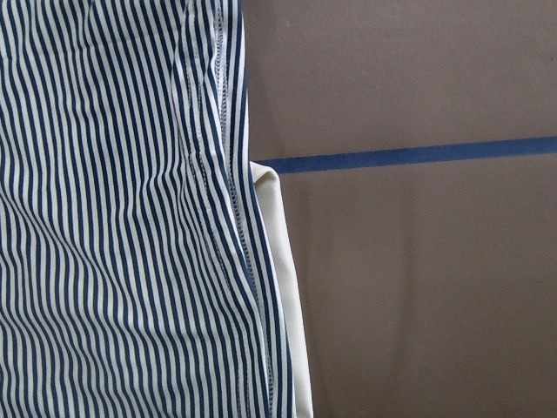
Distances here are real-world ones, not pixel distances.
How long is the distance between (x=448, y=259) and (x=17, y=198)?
27.9 centimetres

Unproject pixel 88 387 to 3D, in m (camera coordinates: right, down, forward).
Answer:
(-0.126, 0.118, 0.264)

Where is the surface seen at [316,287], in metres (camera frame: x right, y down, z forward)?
(0.024, 0.051, 0.258)

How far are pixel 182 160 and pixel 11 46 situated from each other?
0.140m

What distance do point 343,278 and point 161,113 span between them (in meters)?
0.155

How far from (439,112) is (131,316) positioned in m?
0.232

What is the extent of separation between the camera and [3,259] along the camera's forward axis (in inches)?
10.40

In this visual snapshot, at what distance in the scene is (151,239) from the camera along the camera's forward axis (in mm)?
255

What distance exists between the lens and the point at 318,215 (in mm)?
258

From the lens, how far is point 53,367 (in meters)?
0.266

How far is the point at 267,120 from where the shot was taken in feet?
0.853

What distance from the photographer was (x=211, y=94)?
24.7 centimetres

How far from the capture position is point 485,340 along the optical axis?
0.821 ft

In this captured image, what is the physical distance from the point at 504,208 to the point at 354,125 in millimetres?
106

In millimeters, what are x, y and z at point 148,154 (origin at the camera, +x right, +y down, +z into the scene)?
(-83, -34, 255)

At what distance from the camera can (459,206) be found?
25.1cm

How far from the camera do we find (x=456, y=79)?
0.822 feet
